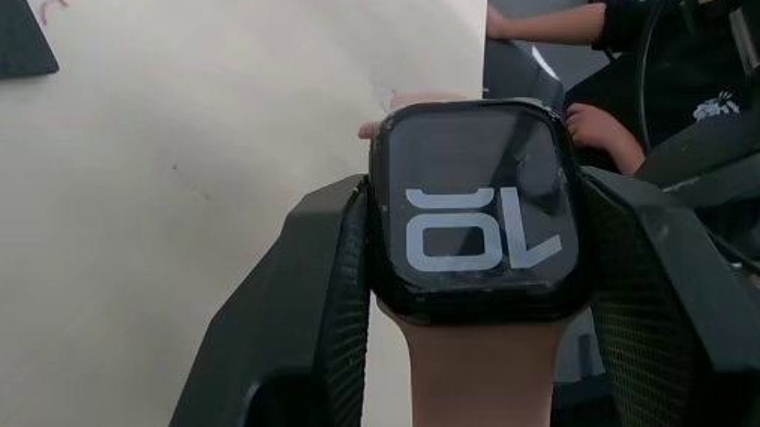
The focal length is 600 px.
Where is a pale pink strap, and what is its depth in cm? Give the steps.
Position in the image: (481, 381)
Edges: (413, 407), (551, 408)
Size in pixels = sqrt((551 - 413)^2 + (408 - 407)^2) = 138 px
Real size ≈ 2.2 cm
Depth = focal length * real size / size in pixels = 600 * 2.2 / 138 = 9.6 cm
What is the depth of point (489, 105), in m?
0.104
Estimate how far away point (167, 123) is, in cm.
15.2
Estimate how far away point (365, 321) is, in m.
0.089
